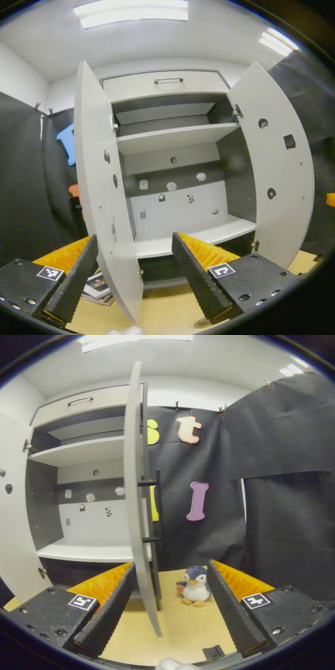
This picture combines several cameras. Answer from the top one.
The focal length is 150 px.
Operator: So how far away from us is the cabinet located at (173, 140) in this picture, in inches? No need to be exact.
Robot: 22 in
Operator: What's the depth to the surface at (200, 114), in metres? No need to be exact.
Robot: 0.71 m
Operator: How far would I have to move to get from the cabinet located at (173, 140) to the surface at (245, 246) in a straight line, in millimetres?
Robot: 610 mm
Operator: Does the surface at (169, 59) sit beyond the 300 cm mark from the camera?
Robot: no
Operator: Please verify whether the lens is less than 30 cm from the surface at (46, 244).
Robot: no
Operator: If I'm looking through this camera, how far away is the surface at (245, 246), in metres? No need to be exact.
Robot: 0.50 m
